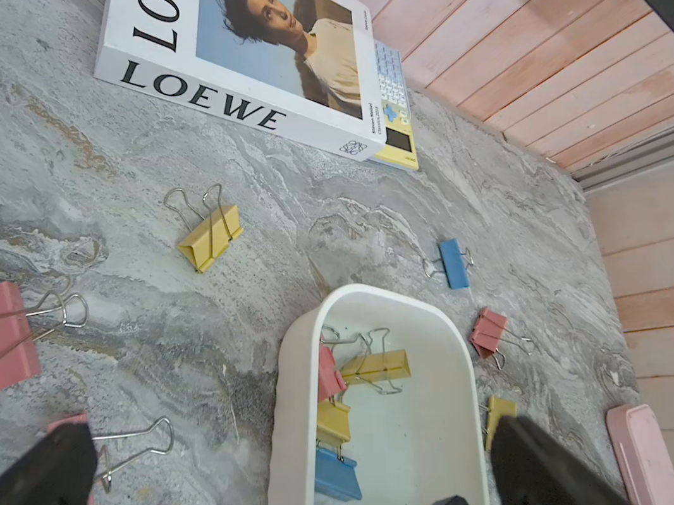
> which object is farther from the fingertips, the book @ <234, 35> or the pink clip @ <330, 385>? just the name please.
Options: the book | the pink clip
the book
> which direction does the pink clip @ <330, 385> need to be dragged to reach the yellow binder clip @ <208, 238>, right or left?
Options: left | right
left
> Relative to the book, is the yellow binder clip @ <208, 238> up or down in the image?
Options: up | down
down
